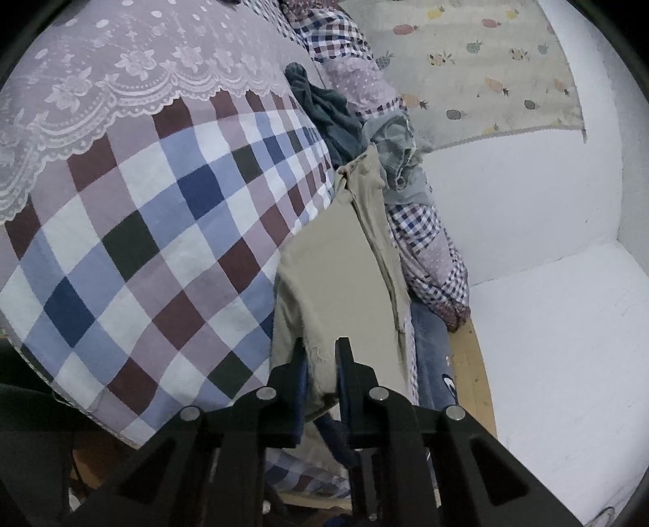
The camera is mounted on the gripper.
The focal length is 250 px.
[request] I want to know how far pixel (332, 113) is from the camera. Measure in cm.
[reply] I'd estimate 38.7 centimetres.
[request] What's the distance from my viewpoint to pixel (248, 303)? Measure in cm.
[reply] Estimated at 14.9 centimetres.
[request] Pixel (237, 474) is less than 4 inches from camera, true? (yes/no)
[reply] Yes
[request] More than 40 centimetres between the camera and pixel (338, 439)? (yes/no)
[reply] No
